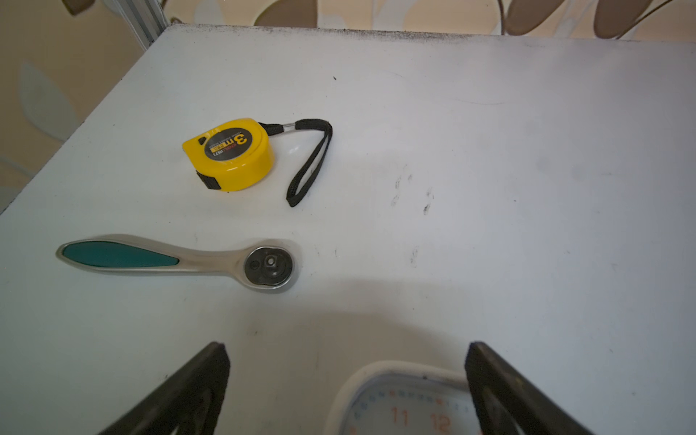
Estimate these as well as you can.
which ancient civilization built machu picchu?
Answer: machu picchu was built by the inca.
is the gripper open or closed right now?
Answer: the gripper is open, with its two fingers apart.
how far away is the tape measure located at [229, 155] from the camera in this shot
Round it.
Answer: Depth: 17 cm.
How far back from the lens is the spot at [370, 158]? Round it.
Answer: That's 21 cm.
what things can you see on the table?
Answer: a tape measure, a ratchet and part of a clock
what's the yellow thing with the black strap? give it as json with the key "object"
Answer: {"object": "tape measure"}
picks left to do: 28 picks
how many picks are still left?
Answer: 28 picks
